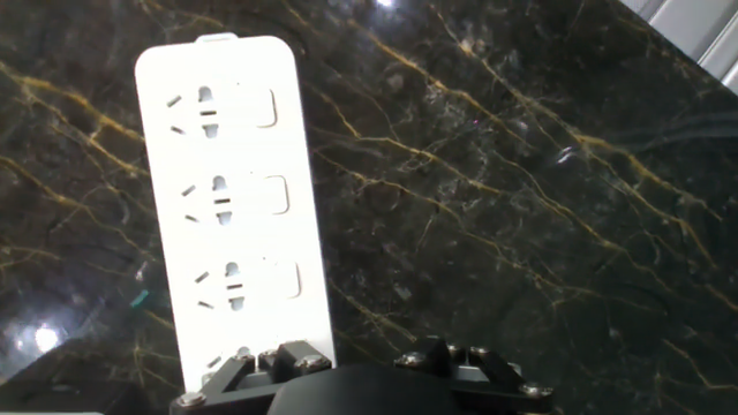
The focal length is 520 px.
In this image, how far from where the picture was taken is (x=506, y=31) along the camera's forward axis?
0.29 m

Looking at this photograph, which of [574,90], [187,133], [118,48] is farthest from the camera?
[574,90]

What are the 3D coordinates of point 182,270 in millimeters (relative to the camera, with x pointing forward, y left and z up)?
(248, 90, -32)

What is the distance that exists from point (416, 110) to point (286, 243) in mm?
102

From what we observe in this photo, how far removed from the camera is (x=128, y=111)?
269 millimetres

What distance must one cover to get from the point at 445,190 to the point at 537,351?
0.11 metres

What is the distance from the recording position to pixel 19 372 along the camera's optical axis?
271 mm

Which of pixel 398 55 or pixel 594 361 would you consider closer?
pixel 398 55

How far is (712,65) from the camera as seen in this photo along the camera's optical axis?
30.4 cm

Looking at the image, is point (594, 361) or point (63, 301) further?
point (594, 361)

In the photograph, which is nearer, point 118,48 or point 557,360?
point 118,48

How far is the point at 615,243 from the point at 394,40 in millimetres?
171

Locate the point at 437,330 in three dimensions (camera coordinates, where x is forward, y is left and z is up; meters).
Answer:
(0.294, -0.037, -0.072)

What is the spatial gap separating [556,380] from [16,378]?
0.965ft

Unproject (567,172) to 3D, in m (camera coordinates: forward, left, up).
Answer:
(0.296, -0.111, 0.017)

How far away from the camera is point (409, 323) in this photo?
292 mm

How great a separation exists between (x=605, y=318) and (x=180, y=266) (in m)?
0.24

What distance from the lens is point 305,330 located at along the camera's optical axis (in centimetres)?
25.7

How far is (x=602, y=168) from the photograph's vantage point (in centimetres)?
29.8

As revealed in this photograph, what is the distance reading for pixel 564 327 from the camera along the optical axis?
0.30 metres

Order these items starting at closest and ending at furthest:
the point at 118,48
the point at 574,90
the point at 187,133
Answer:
the point at 187,133
the point at 118,48
the point at 574,90

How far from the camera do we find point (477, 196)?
292 mm

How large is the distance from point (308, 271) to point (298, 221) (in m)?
0.03
